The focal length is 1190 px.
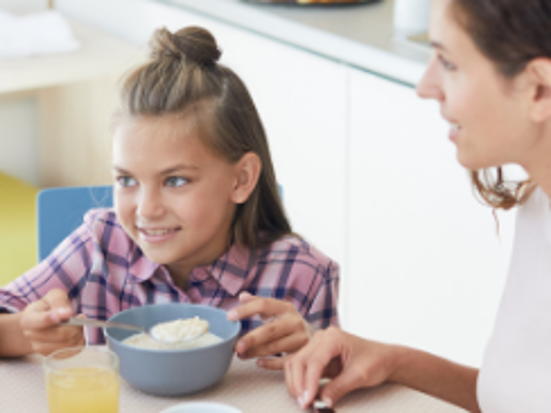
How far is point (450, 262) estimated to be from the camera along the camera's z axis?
7.11 feet

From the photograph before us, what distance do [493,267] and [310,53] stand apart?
58 cm

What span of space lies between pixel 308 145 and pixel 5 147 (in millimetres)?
1090

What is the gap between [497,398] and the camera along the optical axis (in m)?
1.16

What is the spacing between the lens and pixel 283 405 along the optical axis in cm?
117

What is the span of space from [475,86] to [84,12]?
81.4 inches

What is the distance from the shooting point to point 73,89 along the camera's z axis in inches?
118

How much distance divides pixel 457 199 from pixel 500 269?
0.14 metres

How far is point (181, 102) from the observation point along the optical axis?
1.45 m

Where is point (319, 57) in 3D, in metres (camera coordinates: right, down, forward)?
(0.08, -0.29, 2.34)

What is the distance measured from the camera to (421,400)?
120 centimetres

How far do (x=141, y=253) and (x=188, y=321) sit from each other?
0.30 metres

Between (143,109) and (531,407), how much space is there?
597 millimetres

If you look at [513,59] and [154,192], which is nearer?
[513,59]

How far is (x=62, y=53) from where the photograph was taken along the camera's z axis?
267 cm

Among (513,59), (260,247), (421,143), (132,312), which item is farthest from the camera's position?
(421,143)

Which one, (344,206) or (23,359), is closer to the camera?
(23,359)

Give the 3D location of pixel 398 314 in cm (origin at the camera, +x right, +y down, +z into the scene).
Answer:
(23, 21, 234)

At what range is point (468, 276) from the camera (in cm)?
213

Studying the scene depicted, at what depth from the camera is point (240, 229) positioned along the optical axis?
153 cm

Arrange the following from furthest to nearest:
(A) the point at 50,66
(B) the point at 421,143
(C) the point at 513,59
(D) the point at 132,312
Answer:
(A) the point at 50,66
(B) the point at 421,143
(D) the point at 132,312
(C) the point at 513,59

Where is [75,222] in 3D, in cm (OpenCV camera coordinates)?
(-30, 2, 177)
